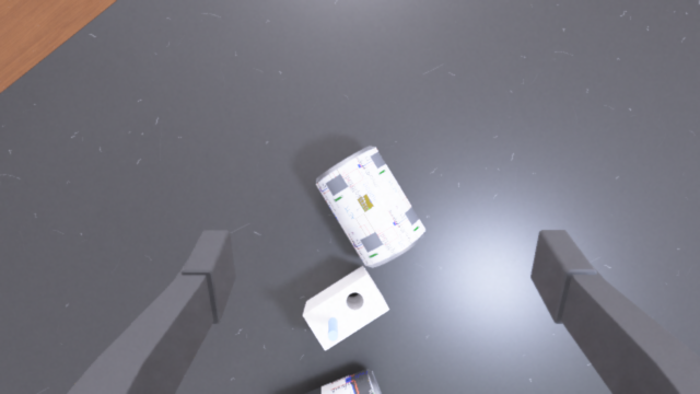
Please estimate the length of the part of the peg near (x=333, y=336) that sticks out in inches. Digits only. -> 2
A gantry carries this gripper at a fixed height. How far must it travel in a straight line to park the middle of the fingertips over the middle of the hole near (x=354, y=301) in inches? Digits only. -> 3
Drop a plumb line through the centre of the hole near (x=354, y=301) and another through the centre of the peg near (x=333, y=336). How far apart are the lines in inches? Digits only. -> 1
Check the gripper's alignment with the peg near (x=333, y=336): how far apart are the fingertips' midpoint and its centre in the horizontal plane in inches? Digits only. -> 4
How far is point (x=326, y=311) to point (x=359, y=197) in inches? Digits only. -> 5
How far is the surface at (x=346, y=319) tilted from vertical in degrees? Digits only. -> 90
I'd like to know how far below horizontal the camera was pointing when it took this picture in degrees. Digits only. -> 88
